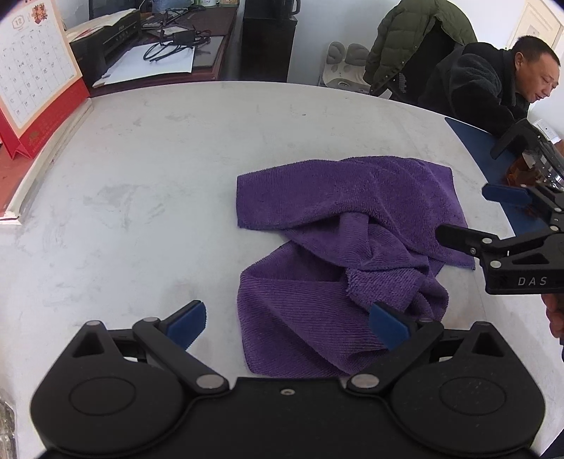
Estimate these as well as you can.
### Which has the larger depth value, the white bench near column 141, row 198 or the point at column 482, row 176?
the point at column 482, row 176

### Distance of the white bench near column 141, row 198 relative to the point at column 301, row 97?
301 millimetres

### Looking at this photo, what's the depth of the point at column 98, row 405?
41 millimetres

### How far is the point at column 150, row 174 from me, looking through this camera?
270 millimetres

